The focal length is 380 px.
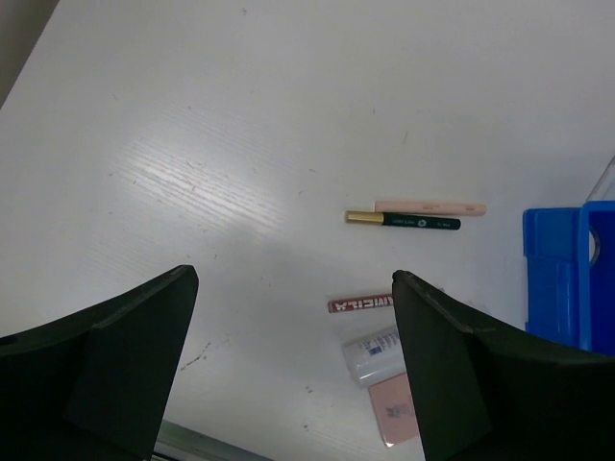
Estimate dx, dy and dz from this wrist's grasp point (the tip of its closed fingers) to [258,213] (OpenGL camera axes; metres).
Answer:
(-0.045, 0.038, -0.242)

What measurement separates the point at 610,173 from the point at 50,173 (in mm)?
632

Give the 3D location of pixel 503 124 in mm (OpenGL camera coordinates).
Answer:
(229, 129, -439)

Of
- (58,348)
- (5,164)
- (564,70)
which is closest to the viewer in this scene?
(58,348)

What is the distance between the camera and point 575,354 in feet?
0.221

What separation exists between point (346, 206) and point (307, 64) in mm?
156

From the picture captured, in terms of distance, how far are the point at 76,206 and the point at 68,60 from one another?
0.140 metres

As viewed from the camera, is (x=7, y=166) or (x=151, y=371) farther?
(x=7, y=166)

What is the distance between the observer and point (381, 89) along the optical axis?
41.3 centimetres

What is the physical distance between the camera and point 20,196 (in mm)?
353

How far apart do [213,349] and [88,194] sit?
19.6cm

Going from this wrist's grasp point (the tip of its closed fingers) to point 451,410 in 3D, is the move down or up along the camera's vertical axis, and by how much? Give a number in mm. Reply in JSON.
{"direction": "down", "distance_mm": 26}

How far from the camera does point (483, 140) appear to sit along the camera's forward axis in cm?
43.5

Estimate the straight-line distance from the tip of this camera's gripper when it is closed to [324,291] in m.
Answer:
0.260

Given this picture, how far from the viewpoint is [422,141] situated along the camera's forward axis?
0.421m

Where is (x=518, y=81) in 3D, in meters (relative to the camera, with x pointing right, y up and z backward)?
(0.249, 0.181, -0.441)

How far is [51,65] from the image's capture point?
35.5 cm

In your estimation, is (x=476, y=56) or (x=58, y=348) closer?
(x=58, y=348)

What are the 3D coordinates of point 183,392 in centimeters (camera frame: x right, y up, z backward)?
(-12.6, -16.1, -38.1)

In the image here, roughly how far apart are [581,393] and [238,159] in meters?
0.368

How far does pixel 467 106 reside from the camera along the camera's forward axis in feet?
1.413

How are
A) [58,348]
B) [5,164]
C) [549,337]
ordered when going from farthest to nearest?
1. [549,337]
2. [5,164]
3. [58,348]

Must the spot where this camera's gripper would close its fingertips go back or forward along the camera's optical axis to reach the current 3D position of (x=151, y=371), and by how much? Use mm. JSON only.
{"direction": "back", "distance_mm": 40}

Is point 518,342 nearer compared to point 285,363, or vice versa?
point 518,342

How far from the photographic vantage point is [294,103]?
396mm

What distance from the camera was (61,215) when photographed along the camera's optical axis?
35.9 cm

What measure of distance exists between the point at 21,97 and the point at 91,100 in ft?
0.201
